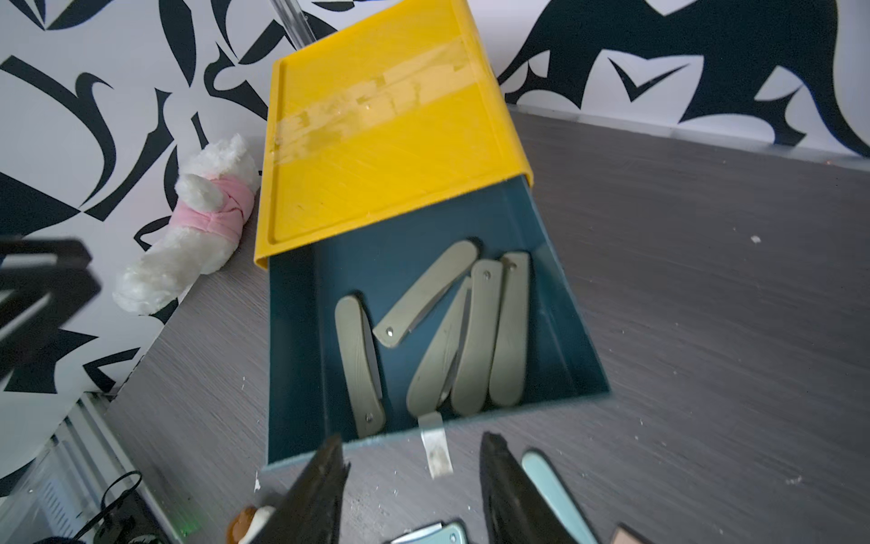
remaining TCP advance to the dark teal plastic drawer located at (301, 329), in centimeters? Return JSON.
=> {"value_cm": 12.4}
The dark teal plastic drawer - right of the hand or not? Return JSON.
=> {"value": false}
